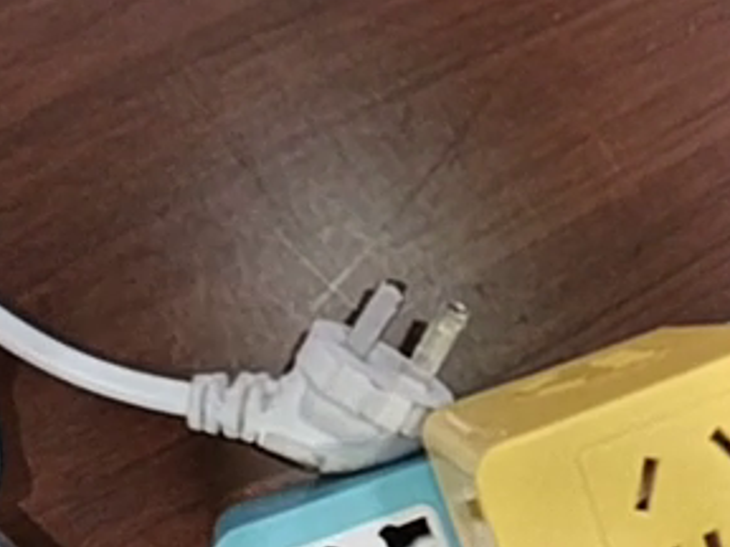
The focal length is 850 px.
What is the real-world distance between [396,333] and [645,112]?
0.294ft

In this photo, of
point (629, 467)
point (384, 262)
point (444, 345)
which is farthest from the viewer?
point (384, 262)

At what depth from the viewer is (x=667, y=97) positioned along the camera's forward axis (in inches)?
8.59

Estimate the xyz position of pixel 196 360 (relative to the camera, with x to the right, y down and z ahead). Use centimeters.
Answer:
(-3.9, 2.0, 19.5)

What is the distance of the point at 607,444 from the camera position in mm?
110

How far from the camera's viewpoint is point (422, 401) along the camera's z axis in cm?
17.1

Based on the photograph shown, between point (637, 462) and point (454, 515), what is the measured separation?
0.163 feet

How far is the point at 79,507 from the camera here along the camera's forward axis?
0.616 feet

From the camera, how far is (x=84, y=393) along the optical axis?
19.1cm

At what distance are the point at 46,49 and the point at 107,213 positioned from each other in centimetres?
4.5

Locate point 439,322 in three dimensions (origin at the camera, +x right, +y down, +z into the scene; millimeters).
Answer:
(16, 11, 182)

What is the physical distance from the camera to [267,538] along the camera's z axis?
163 mm

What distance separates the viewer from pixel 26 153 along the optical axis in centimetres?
19.6

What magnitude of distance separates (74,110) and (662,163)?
152mm

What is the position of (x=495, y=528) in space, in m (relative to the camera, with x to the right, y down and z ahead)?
(0.016, 0.034, 0.108)

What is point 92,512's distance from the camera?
0.188m

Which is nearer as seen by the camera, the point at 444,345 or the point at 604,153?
the point at 444,345

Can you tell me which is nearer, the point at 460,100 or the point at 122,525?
the point at 122,525

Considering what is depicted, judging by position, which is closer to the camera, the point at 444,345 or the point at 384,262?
the point at 444,345

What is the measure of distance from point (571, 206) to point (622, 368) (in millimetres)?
86

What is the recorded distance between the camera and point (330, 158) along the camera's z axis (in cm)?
20.5

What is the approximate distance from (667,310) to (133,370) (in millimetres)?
133

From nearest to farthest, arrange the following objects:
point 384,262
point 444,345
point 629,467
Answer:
point 629,467
point 444,345
point 384,262
